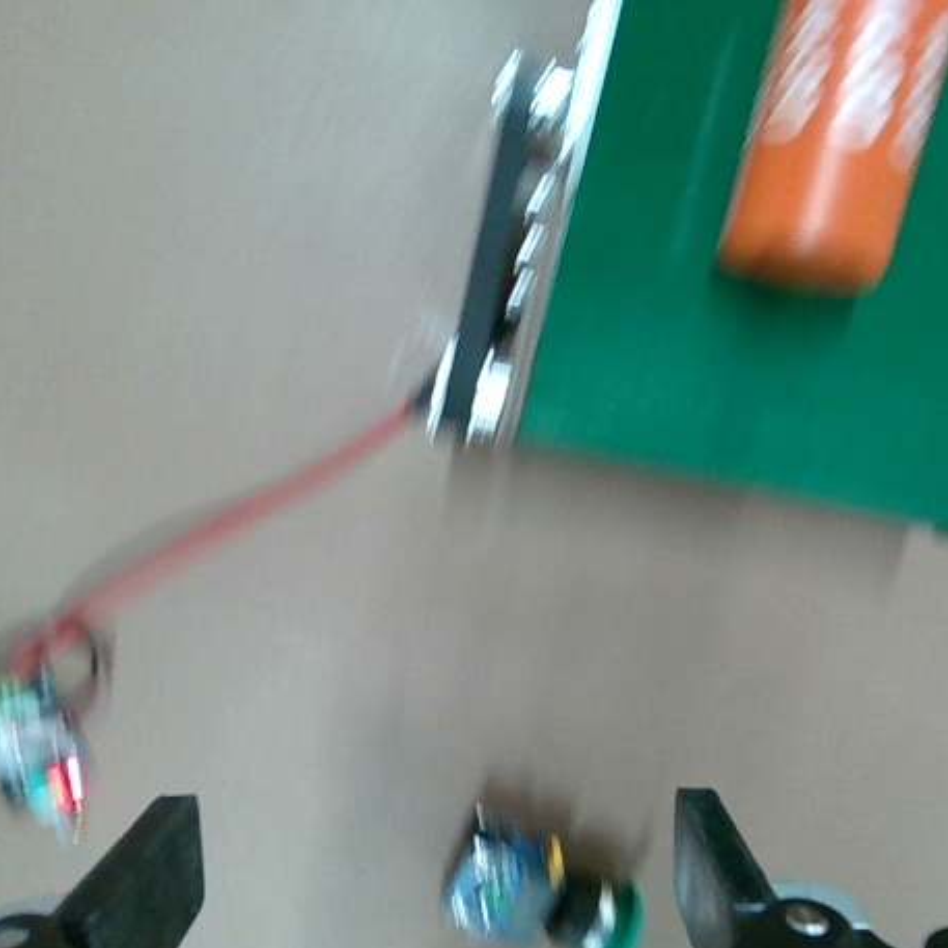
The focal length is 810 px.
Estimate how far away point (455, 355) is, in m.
0.245
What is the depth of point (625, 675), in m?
0.333
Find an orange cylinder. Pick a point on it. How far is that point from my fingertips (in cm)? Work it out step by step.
Where the fingertips would meet: pixel (443, 810), depth ≈ 16.4 cm
Orange cylinder: pixel (853, 77), depth ≈ 20.5 cm
Ahead = object depth − fingertip depth = 20.5 − 16.4 = 4.1 cm
Right of the fingertips ≈ 10.3 cm
Down from the fingertips ≈ -17.3 cm
Distance = √(ahead² + right² + down²) = √(4.1² + 10.3² + (-17.3)²) = 20.5 cm
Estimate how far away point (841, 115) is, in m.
0.206
